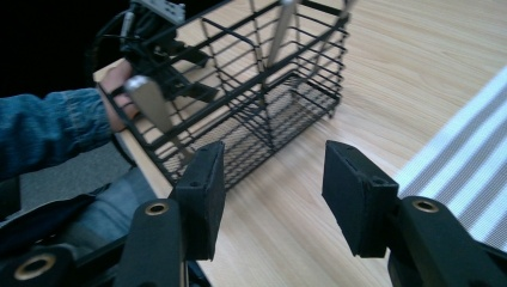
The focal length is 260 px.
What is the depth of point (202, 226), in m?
0.072
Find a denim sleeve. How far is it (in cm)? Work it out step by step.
Pixel: (55, 127)
Opposite edges: (45, 99), (57, 163)
Size in pixels = sqrt((57 - 45)^2 + (163 - 99)^2) = 65 px
Actual size: about 8.3 cm
Depth = focal length * actual size / size in pixels = 260 * 8.3 / 65 = 33.2 cm
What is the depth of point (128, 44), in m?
0.312
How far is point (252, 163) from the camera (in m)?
0.297
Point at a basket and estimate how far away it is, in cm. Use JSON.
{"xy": [280, 104], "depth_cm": 34.6}
